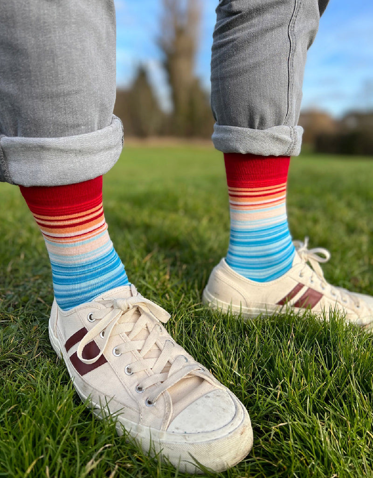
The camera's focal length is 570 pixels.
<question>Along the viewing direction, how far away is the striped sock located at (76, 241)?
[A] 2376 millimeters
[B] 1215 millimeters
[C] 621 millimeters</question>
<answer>C</answer>
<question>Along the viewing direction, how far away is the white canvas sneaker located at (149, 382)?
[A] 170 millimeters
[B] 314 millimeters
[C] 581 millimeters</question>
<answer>C</answer>
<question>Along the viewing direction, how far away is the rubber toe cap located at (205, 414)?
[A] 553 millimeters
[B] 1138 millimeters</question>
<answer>A</answer>
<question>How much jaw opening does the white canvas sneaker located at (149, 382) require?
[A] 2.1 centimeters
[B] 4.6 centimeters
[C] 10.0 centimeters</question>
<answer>C</answer>
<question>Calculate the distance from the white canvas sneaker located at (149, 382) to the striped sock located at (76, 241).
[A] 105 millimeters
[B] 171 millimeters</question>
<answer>B</answer>
